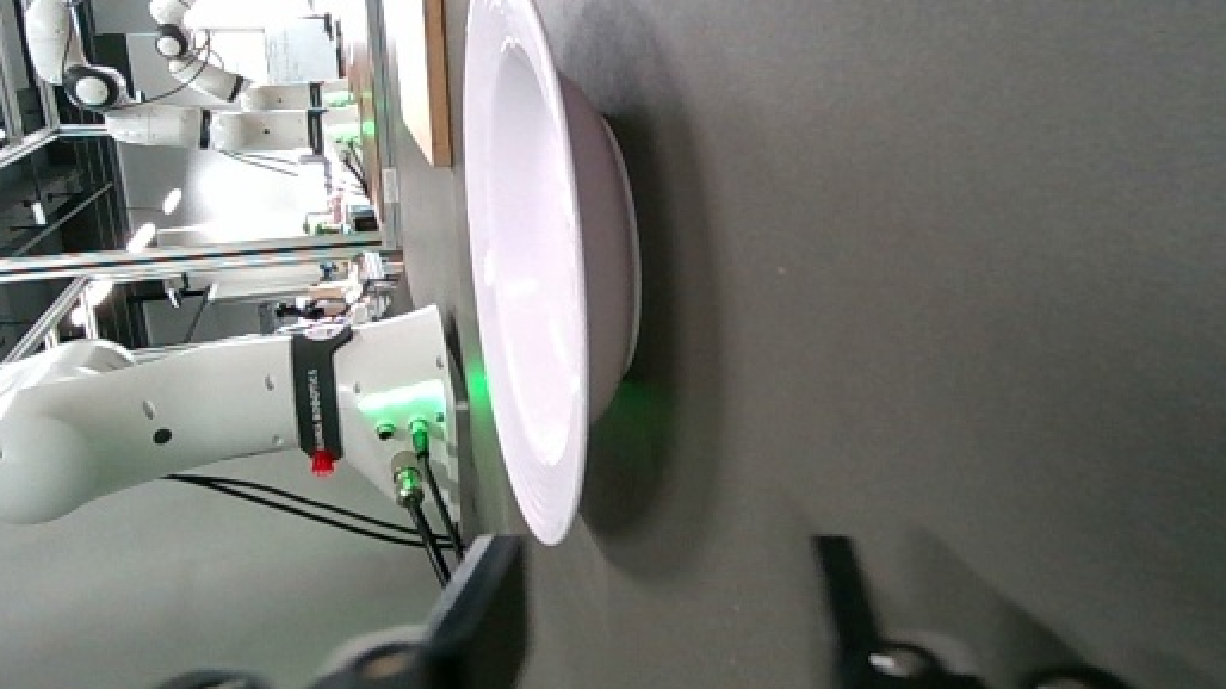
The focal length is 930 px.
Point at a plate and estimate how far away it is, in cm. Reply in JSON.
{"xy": [537, 256], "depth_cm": 40.7}
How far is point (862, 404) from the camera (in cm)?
18.8
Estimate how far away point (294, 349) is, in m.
0.859
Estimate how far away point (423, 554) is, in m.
0.972
